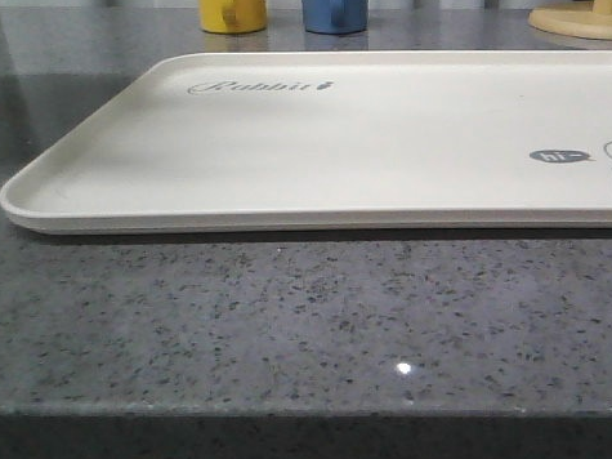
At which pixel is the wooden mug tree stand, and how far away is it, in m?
(604, 18), 0.662 m
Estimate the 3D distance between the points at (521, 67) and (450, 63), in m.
0.056
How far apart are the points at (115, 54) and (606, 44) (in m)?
0.612
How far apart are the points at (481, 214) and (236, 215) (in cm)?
10.0
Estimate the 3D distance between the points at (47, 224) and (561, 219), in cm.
21.0
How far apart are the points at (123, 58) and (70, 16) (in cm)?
9.9
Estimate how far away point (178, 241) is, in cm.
26.7
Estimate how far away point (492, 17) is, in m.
0.834
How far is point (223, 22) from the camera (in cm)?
62.5
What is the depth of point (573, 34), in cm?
62.2
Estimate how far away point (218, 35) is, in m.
0.632
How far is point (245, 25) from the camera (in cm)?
63.2
